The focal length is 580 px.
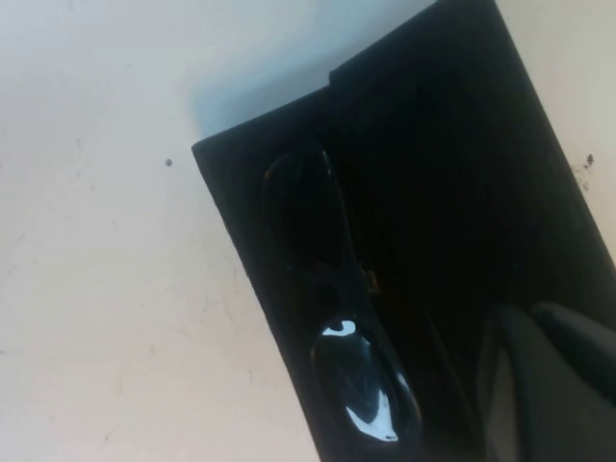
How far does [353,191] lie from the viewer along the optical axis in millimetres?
242

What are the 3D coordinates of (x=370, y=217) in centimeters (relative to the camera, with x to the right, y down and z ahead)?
(2.6, -1.1, 24.0)

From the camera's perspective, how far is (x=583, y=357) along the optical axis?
94 mm

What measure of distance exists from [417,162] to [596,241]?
0.229 ft

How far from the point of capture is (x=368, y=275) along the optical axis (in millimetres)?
239

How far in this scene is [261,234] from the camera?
0.245 m

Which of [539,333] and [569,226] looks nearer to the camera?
[539,333]

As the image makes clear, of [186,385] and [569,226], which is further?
[186,385]

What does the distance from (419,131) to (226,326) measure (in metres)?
0.123

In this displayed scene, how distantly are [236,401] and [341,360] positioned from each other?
6.1 centimetres

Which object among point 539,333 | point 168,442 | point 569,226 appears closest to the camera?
point 539,333

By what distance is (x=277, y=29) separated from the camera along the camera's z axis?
0.915ft

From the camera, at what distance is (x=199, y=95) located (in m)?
0.279

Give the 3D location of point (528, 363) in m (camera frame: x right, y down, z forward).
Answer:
(0.034, 0.018, 0.089)

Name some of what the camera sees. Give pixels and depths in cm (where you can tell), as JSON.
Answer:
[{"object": "open case", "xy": [462, 192], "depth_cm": 22.4}, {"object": "glasses", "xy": [332, 299]}]

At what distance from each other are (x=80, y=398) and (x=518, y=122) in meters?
0.225

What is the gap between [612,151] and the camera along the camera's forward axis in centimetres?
27.1

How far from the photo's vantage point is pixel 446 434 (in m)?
0.232
